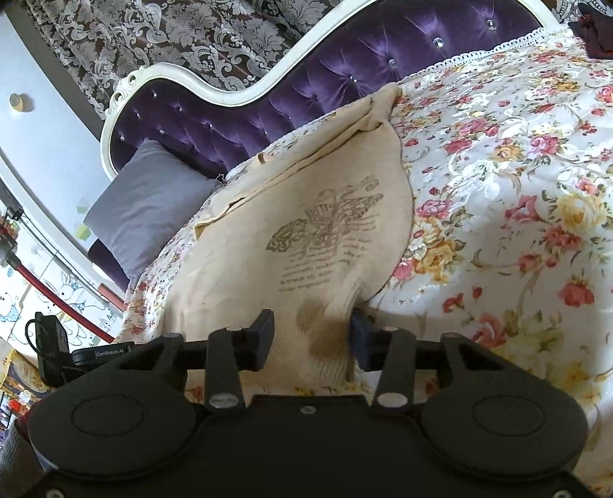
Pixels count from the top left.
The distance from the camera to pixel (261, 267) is 26.0cm.
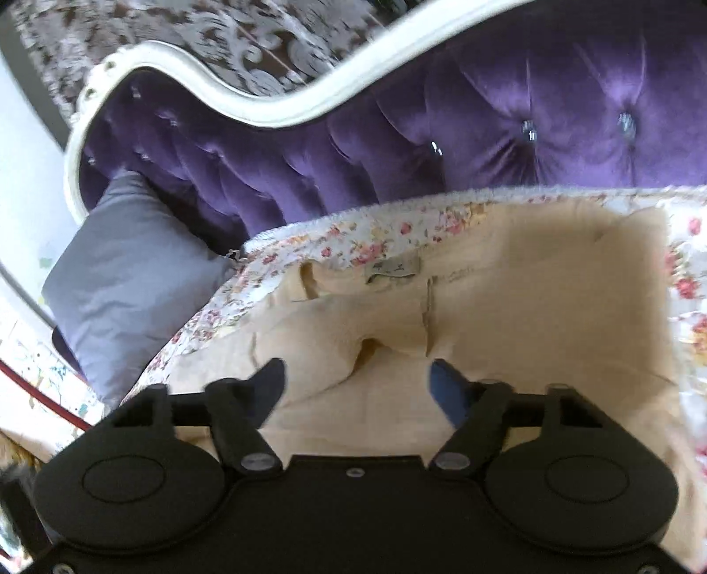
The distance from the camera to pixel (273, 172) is 44.0cm.
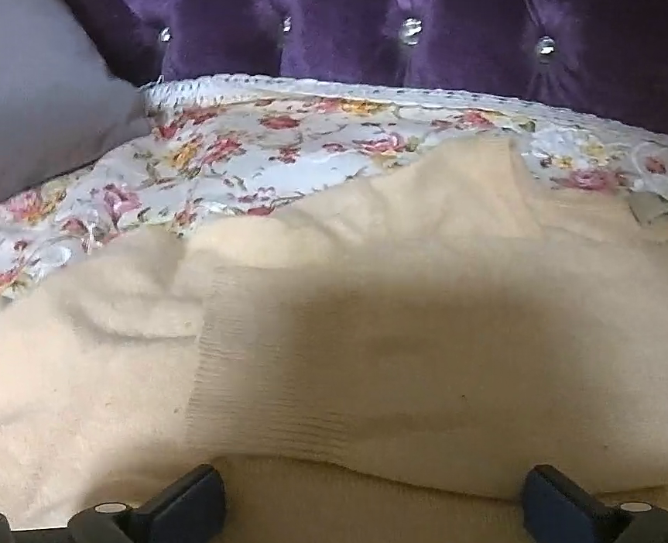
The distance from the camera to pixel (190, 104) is 38.0cm.
